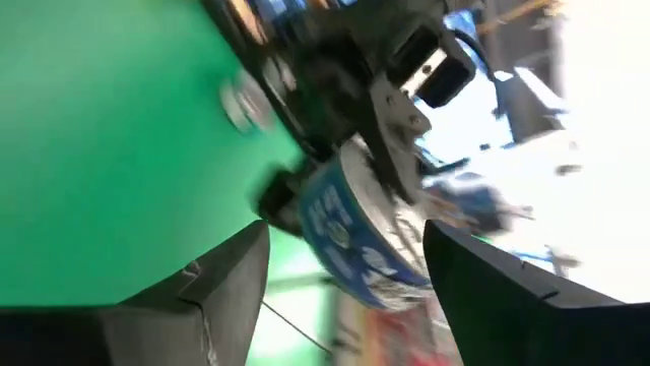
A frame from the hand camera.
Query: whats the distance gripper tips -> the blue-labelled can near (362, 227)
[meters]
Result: 0.024 meters
